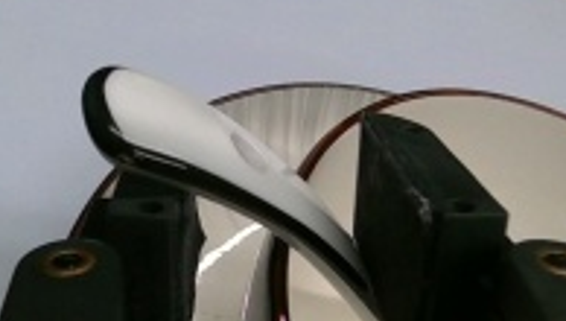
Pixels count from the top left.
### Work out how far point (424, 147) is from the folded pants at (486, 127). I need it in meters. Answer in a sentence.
I don't see any folded pants in this image.

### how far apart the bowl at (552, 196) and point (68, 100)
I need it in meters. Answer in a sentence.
It comes to 0.139 meters.

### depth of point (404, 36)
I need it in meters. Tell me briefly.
About 0.281 meters from the camera.

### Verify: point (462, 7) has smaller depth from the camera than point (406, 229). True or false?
False

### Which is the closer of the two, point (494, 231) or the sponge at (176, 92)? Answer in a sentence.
I don't see the sponge anywhere in the frame.

